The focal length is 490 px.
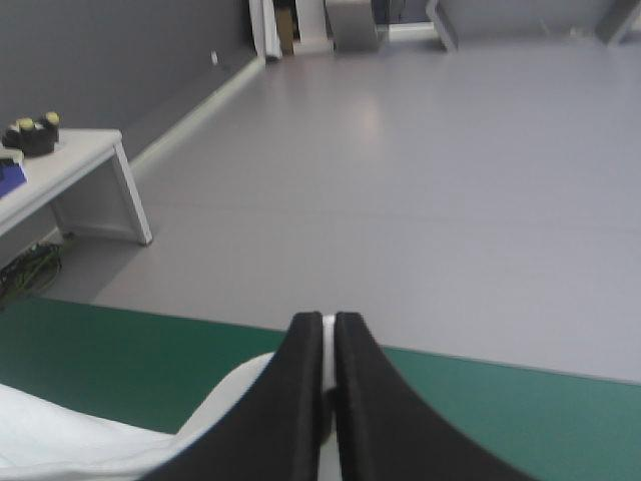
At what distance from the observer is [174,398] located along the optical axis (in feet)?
2.480

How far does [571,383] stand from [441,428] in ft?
2.544

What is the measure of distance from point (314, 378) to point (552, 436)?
0.702 metres

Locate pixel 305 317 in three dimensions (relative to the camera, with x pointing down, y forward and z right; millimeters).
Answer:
(23, 112, -3)

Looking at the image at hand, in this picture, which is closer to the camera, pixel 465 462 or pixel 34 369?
pixel 465 462

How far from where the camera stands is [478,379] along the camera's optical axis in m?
0.749

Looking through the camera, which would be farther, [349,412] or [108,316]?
[108,316]

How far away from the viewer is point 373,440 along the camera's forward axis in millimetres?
69

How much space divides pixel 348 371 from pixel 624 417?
0.754m

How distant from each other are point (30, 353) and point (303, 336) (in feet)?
3.043

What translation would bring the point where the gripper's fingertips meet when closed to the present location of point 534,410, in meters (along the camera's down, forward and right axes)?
(0.237, 0.575, 0.298)

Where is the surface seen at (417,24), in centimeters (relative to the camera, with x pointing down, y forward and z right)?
(-137.6, 355.5, 69.5)

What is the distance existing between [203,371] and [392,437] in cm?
78.2

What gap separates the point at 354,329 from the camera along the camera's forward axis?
108 mm

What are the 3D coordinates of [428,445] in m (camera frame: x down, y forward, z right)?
(0.031, 0.067, 0.015)

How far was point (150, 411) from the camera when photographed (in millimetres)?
740

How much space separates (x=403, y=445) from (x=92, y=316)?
978 millimetres

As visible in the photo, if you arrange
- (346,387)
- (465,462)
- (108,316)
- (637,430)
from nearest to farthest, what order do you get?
(465,462) < (346,387) < (637,430) < (108,316)

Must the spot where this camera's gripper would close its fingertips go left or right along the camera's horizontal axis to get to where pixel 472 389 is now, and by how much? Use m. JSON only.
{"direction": "right", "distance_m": 0.223}

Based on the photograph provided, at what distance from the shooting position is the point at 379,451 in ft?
0.216

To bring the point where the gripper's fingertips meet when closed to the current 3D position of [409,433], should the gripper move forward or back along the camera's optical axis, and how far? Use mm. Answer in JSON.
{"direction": "back", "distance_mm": 52}

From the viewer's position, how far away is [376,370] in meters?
0.090

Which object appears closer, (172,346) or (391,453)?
(391,453)

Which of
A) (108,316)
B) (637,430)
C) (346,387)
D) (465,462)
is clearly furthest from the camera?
(108,316)

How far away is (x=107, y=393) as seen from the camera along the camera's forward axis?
0.775m

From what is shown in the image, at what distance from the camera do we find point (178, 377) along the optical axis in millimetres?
789

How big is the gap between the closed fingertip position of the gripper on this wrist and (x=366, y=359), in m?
0.030
